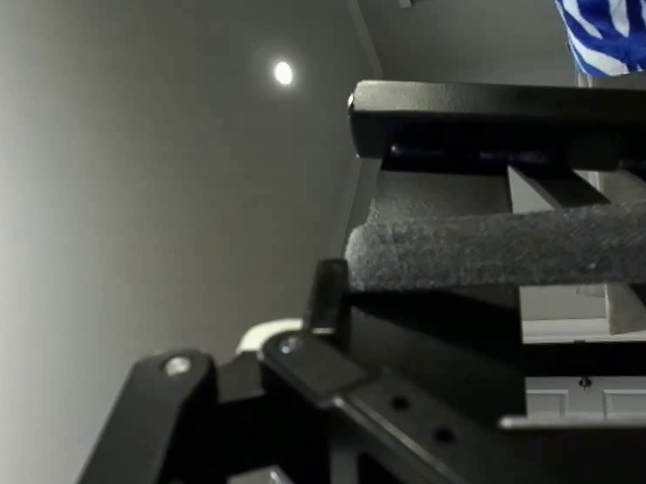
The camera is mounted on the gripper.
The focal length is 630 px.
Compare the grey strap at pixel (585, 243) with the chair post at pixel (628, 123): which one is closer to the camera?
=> grey strap
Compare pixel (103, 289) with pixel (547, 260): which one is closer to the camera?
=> pixel (547, 260)
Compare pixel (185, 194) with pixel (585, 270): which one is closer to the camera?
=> pixel (585, 270)
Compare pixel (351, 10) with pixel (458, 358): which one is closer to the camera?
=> pixel (458, 358)
